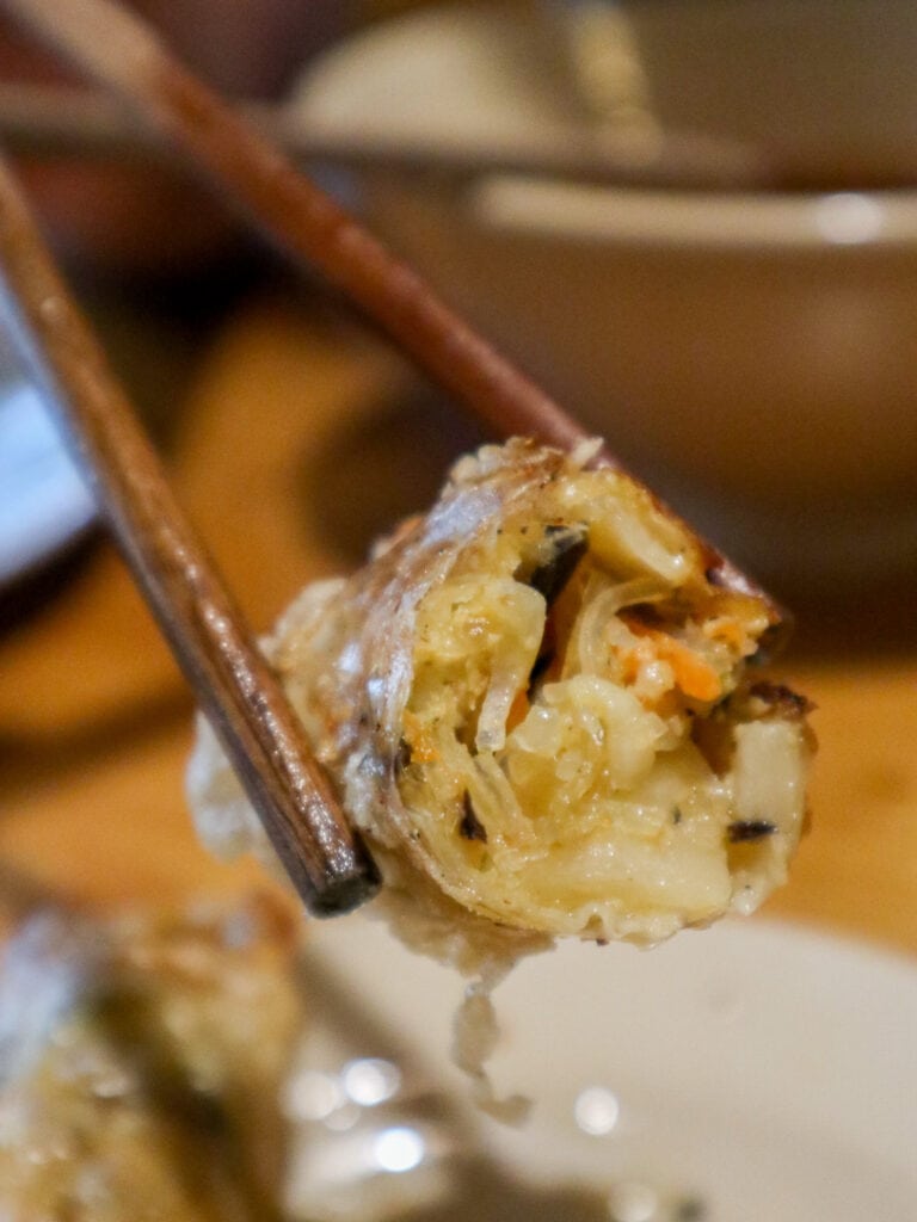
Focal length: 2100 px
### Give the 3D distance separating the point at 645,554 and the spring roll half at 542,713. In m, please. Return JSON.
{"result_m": 0.015}

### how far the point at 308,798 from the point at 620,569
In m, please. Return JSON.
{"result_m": 0.031}

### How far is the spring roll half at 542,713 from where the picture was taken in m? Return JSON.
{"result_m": 0.166}

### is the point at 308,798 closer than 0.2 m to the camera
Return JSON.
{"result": true}

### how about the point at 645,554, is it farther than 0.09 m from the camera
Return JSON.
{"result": true}

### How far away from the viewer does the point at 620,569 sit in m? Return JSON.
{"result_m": 0.168}

